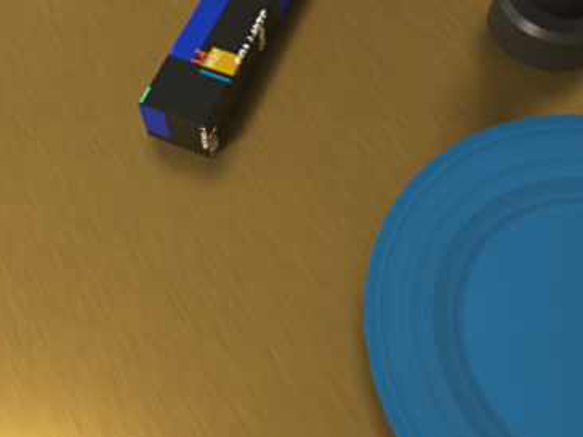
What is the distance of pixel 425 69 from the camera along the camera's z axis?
459mm

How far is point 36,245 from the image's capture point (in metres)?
0.409

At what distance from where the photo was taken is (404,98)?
450 mm

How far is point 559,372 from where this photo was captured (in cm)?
38.3
